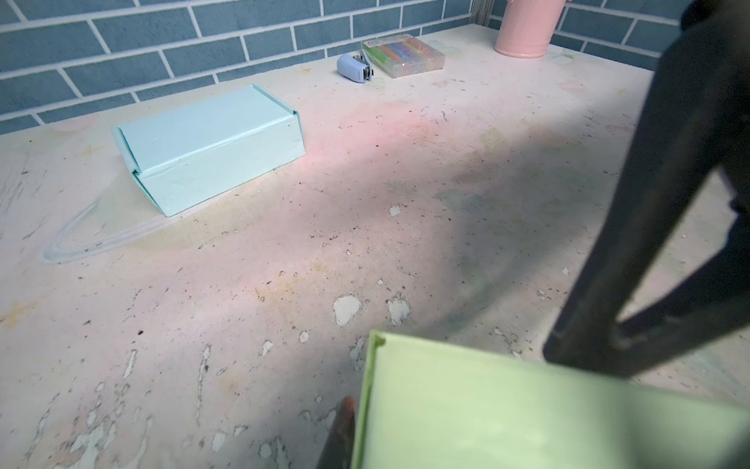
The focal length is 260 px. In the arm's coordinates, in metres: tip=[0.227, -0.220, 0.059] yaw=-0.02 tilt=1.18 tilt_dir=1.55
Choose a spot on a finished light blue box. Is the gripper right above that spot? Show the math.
Finished light blue box: at (199, 149)
Going straight down, the gripper lands at: (361, 437)
Gap right in the image ≈ -0.143 m
Gap up in the image ≈ 0.197 m
Image right, in the arm's axes = (cos(yaw), sin(yaw)) = (cos(-0.02), sin(-0.02)) = (1.000, -0.020)
Image up, in the arm's axes = (-sin(yaw), cos(yaw)) = (0.020, 1.000)
Move = gap right * image right + gap up * image up = -0.143 * (1.000, -0.020) + 0.197 * (0.020, 1.000) = (-0.139, 0.200) m
Goal = tip + move = (0.227, -0.220) + (-0.139, 0.200) = (0.088, -0.020) m
Length of the move = sqrt((-0.139)^2 + 0.200^2) = 0.244 m
Lined up (within 0.02 m)? 0.244 >= 0.02, so no
